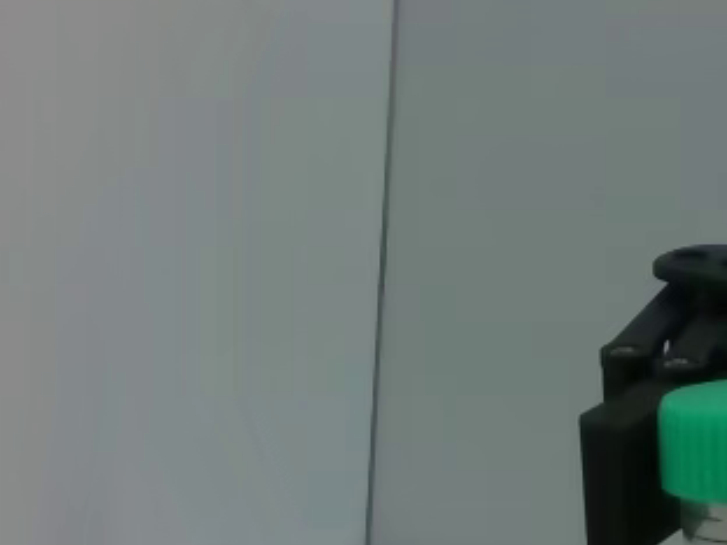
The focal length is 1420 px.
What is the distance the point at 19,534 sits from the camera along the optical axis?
519 mm

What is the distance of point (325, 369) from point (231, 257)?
0.133 m

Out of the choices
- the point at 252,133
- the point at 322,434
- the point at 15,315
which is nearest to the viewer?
the point at 15,315

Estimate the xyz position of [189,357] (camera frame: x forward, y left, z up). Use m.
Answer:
(0.623, 0.076, -0.037)

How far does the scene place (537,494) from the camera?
0.808m

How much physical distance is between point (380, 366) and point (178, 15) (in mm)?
305

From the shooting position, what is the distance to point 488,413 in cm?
81.3

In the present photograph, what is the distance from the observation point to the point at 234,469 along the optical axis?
26.55 inches

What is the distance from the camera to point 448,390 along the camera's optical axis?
82.0 centimetres

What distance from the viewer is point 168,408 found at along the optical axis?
2.002 feet

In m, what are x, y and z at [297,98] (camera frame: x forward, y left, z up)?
(0.696, 0.032, 0.084)

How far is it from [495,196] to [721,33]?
14.9 centimetres

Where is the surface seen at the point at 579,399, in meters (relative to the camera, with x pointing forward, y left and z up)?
(0.792, -0.121, -0.072)

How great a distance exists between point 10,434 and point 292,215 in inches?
9.13

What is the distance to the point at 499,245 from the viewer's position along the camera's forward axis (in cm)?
79.9

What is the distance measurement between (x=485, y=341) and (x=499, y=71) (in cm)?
15.2

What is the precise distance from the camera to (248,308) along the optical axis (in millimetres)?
671

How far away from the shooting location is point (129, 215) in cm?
56.6

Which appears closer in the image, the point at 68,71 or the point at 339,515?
the point at 68,71

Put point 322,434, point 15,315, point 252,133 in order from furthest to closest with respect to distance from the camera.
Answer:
1. point 322,434
2. point 252,133
3. point 15,315

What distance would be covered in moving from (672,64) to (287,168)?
217mm

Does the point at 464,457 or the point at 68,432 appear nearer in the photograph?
the point at 68,432

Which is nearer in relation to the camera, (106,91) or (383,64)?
(106,91)
